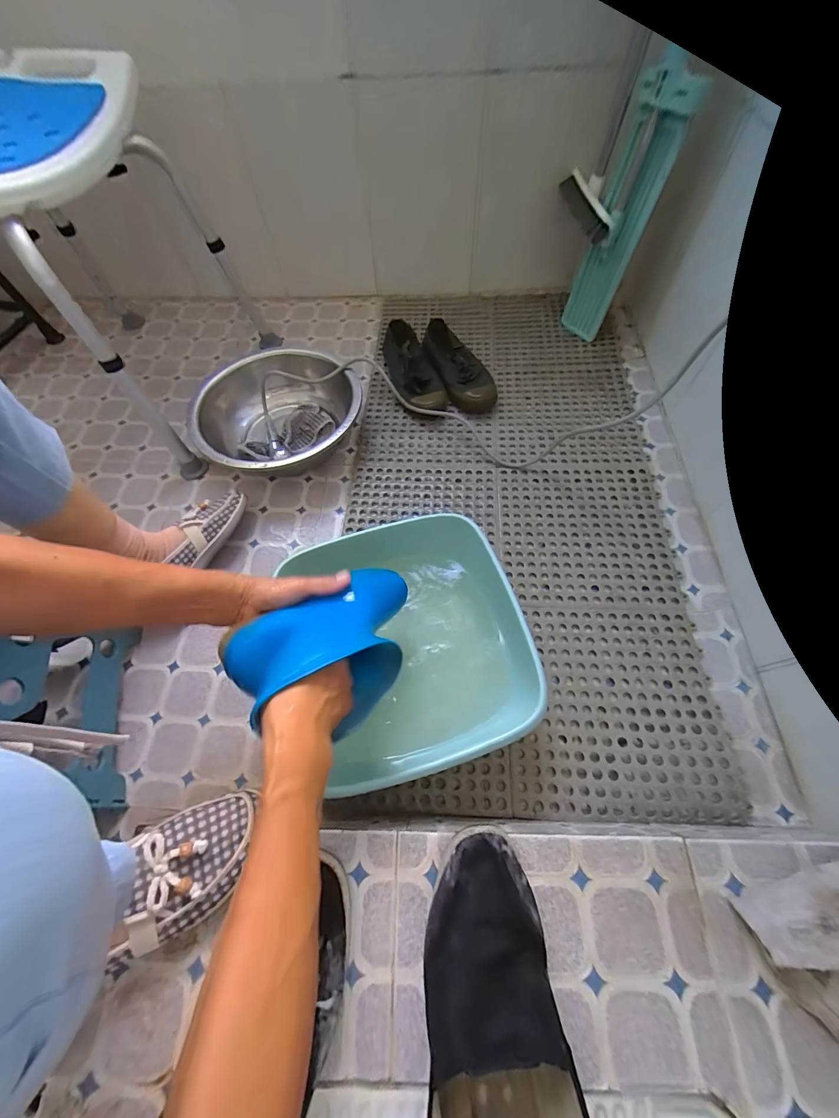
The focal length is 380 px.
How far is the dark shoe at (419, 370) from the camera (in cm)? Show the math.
Edge pixels: (391, 320), (439, 411)
True size parallel to the image plane ≈ 22.3 cm
Apparent size = sqrt((439 - 391)^2 + (411 - 320)^2) = 103 px
Depth = focal length * true size / apparent size = 380 * 22.3 / 103 = 82.3 cm
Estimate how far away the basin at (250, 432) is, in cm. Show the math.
Edge pixels: (188, 411), (361, 411)
True size parallel to the image plane ≈ 35.2 cm
Apparent size = 361 - 188 = 173 px
Depth = focal length * true size / apparent size = 380 * 35.2 / 173 = 77.3 cm
